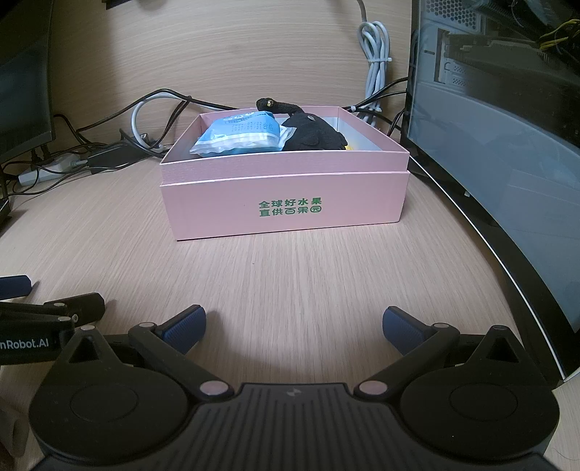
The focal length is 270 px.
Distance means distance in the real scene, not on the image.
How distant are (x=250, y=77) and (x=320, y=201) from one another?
281 mm

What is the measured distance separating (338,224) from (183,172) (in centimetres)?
12.7

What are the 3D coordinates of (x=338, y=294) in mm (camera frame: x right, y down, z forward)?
(27, 31, 168)

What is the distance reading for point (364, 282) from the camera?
17.6cm

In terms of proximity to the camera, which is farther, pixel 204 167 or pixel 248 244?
pixel 248 244

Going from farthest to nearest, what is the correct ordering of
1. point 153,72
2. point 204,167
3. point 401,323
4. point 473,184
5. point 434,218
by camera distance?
point 153,72 → point 434,218 → point 473,184 → point 204,167 → point 401,323

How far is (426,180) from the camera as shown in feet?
1.014

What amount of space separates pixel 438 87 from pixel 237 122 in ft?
0.719

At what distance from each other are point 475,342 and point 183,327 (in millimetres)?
113

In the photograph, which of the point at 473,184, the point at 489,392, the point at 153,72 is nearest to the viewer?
the point at 489,392

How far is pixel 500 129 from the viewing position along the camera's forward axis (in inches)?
5.91

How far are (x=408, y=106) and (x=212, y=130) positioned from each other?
259 millimetres

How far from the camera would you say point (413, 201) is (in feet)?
0.865

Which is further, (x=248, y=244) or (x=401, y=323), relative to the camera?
(x=248, y=244)

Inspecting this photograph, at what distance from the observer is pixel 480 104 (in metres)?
0.169

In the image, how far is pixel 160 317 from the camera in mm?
149

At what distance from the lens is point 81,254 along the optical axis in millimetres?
191

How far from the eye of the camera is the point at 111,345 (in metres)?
0.069

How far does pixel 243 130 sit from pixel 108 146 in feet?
1.042

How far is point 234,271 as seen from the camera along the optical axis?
0.596 ft

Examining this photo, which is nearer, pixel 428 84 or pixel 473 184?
pixel 473 184

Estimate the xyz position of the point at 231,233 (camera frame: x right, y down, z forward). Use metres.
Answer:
(-0.050, -0.009, 0.209)

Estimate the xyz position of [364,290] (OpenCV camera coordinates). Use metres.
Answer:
(0.045, 0.030, 0.170)
